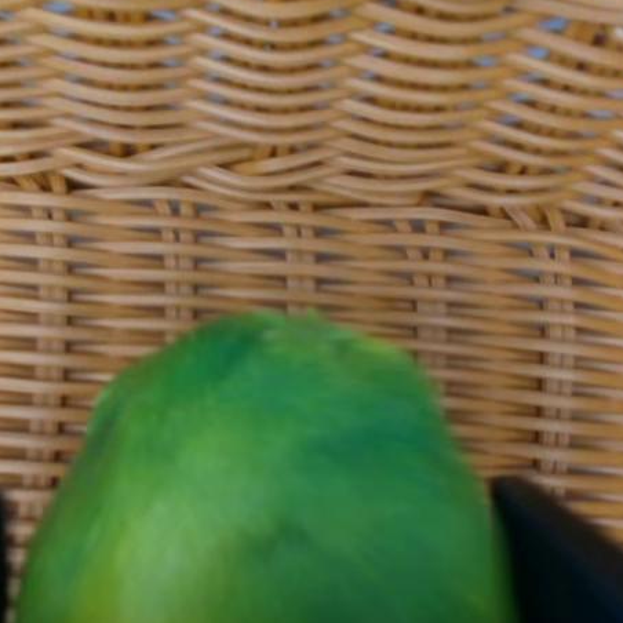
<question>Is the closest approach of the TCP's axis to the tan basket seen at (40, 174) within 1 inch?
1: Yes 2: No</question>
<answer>2</answer>
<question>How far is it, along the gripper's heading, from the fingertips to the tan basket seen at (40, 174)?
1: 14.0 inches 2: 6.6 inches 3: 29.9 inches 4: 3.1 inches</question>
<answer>4</answer>
